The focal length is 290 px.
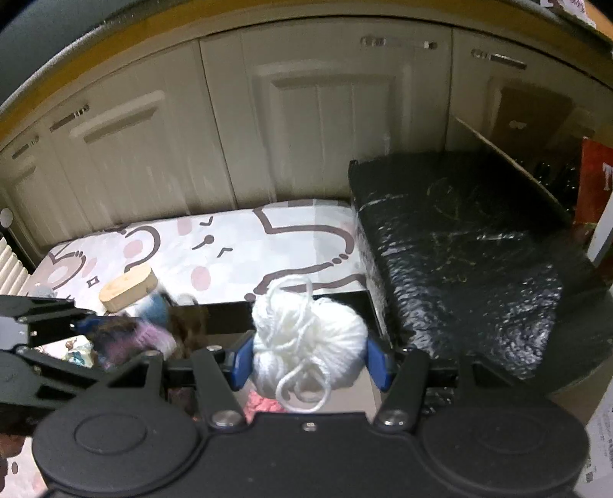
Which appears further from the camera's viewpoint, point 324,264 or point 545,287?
point 324,264

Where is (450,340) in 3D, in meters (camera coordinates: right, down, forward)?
(0.098, 0.053, 0.182)

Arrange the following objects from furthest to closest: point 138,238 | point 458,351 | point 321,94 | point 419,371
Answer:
point 138,238 > point 321,94 > point 458,351 > point 419,371

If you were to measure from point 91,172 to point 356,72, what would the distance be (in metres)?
0.48

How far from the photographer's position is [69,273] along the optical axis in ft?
1.29

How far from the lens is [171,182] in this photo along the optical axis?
0.42 metres

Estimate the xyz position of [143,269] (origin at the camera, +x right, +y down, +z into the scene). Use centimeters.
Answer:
(-23.1, 0.5, 34.2)

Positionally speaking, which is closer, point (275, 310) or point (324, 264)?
point (275, 310)

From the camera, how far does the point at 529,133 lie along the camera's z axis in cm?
33.6

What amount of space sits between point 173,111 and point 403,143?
0.35 meters

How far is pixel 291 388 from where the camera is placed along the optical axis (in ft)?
0.37

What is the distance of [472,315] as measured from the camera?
19.0 centimetres

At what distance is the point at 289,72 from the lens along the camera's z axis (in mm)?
313

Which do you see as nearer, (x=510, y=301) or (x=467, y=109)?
(x=510, y=301)

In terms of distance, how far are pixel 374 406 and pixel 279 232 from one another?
26.6 cm

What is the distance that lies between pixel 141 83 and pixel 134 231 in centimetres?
26.0

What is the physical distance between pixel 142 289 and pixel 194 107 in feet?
0.87

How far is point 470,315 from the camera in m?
0.19

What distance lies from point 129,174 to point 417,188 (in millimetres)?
455

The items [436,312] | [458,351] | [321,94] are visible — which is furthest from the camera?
[321,94]

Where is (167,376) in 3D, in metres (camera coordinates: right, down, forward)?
(-0.046, 0.035, 0.078)

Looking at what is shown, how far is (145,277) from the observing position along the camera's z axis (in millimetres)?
330

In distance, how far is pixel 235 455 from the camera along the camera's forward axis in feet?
0.14
